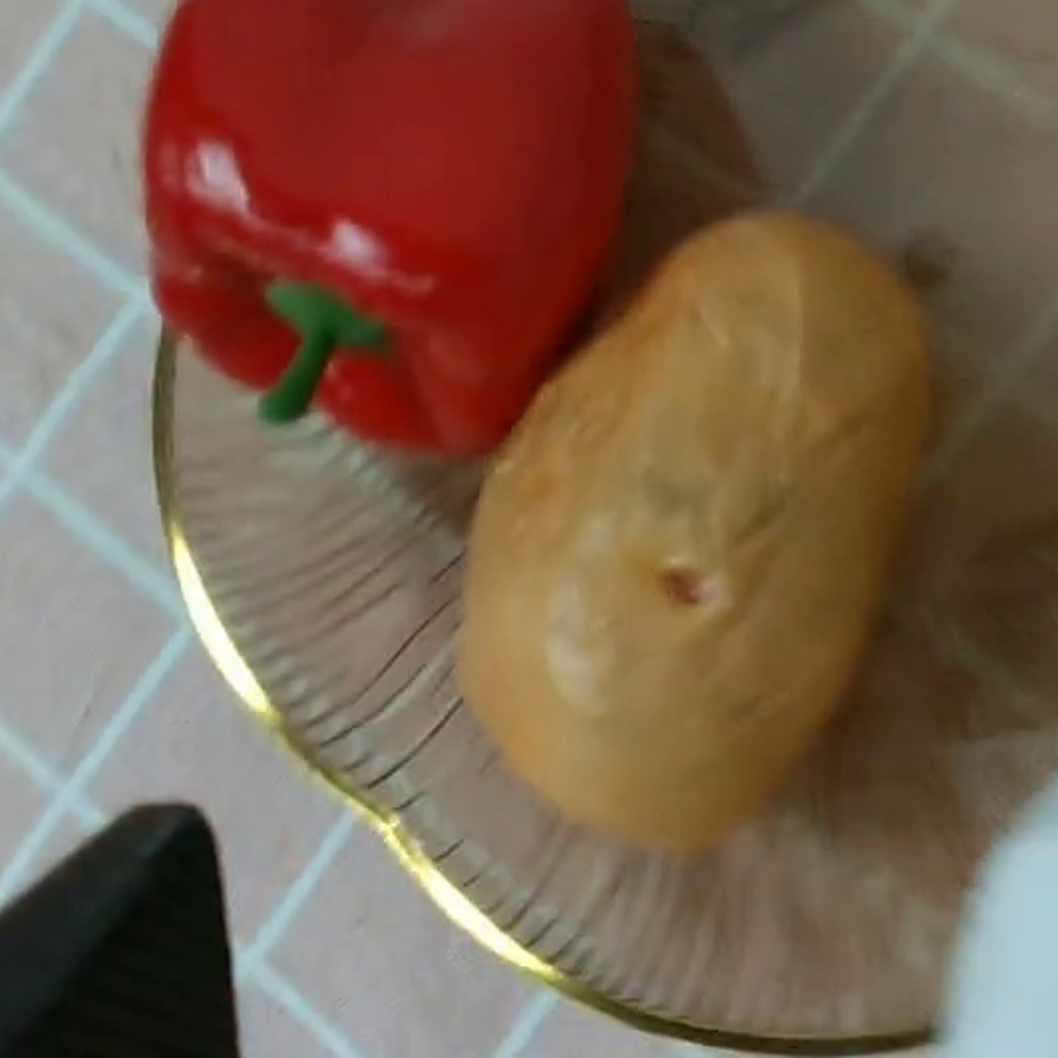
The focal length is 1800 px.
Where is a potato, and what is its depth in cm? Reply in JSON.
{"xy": [693, 512], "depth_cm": 26.0}
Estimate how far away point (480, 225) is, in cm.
26.5
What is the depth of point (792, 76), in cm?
32.7
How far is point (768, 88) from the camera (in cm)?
32.8
